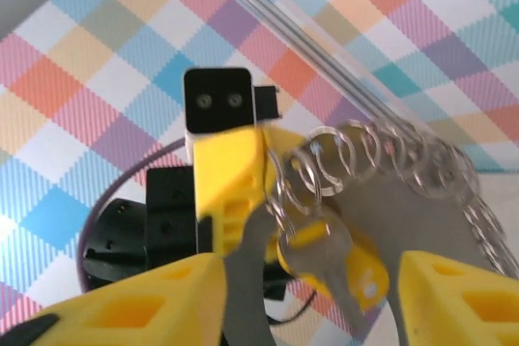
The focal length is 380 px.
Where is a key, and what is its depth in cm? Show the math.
Position in the image: (321, 257)
Opposite edges: (313, 240), (363, 321)
Apparent size = sqrt((363 - 313)**2 + (321 - 240)**2) = 95 px
Real size ~ 3.3 cm
Depth = focal length * real size / apparent size = 380 * 3.3 / 95 = 13.2 cm
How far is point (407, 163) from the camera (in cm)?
13.0
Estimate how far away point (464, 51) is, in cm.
62.4
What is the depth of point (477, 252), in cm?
13.4
